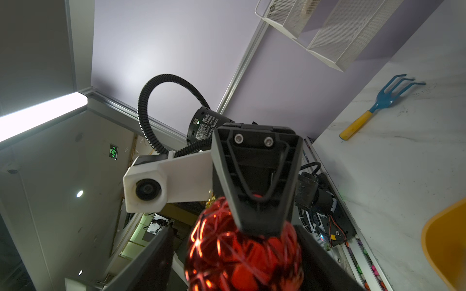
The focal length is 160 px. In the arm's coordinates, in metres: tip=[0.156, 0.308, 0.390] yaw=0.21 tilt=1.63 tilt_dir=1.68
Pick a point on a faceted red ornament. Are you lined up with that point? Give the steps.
Faceted red ornament: pixel (224, 252)
Where the gripper would land, going straight down: (231, 235)
Offset right in the picture ≈ 0.010 m (as if seen from straight overhead; perspective puts the point's pixel left of the landing spot)
Offset up in the picture ≈ -0.020 m
Picture right, in the arm's axes = (cos(yaw), sin(yaw)) = (cos(0.21), sin(0.21)) = (0.978, 0.208)
Picture up, in the arm's axes = (-sin(yaw), cos(yaw)) = (-0.208, 0.978)
Move = offset right × picture right + offset up × picture up = 0.010 × (0.978, 0.208) + (-0.020) × (-0.208, 0.978) = (0.014, -0.017) m
Target = tip + move = (0.156, 0.308) + (0.014, -0.017) = (0.170, 0.291) m
Length of the move = √(0.014² + (-0.017)²) = 0.022 m
Lined up (within 0.02 m)? 0.022 ≥ 0.02, so no
